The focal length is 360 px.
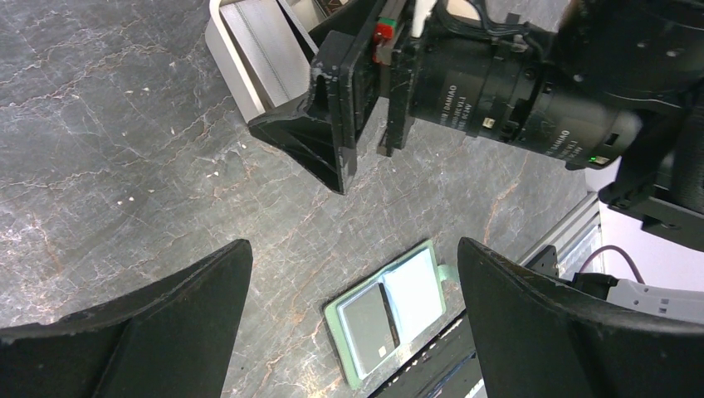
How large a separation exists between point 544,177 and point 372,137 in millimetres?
367

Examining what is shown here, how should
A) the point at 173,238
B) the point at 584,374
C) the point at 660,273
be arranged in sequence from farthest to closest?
the point at 660,273, the point at 173,238, the point at 584,374

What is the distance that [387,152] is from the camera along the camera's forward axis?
220 millimetres

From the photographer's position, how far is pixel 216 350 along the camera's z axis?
11.0cm

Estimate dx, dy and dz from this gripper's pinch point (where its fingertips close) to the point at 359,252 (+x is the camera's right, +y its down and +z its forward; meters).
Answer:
(0.004, 0.036, 0.224)

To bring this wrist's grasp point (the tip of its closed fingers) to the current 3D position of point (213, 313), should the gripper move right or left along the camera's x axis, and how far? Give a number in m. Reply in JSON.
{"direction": "left", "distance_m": 0.042}

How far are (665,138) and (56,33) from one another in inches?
13.19

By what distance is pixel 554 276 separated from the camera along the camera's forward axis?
0.622m

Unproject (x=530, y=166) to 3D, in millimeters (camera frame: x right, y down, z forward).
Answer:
(273, -54, 564)

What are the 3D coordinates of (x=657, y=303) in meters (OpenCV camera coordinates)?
(0.328, 0.114, 0.390)

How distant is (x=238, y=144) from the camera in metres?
0.291

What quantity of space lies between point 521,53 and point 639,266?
2.539ft

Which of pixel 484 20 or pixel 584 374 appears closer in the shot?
pixel 584 374

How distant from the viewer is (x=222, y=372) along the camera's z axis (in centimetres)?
11.5

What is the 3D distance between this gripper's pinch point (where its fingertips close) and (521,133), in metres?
0.103

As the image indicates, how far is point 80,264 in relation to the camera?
0.235 meters

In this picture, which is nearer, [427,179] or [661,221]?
[661,221]

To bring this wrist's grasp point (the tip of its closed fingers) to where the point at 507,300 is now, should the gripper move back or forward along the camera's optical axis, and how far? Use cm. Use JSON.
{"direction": "back", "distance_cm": 5.0}

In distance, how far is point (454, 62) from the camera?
0.170m

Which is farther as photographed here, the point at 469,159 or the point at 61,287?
the point at 469,159

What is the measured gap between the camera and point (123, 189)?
24.6cm

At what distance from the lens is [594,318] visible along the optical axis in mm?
67

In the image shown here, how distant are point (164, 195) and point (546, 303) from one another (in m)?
0.260

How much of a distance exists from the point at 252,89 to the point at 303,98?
2.47 inches

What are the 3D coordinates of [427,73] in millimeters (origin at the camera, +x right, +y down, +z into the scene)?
(34, -62, 175)

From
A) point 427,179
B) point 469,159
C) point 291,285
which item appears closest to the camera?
point 291,285
